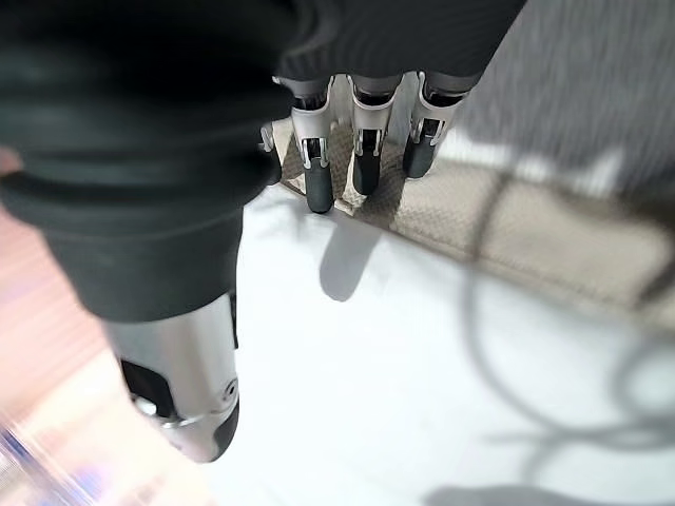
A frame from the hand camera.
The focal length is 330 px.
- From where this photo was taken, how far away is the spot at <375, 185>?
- About 176 mm.
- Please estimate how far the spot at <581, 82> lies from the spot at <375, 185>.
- roughly 89 mm
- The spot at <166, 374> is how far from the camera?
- 63 mm.
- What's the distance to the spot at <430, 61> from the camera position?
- The spot at <430, 61> sits about 72 mm away.
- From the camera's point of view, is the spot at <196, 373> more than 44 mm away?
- yep
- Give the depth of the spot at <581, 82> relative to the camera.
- Roughly 120 mm.
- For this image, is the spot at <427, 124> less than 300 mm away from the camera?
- yep
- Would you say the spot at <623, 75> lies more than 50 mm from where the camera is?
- yep
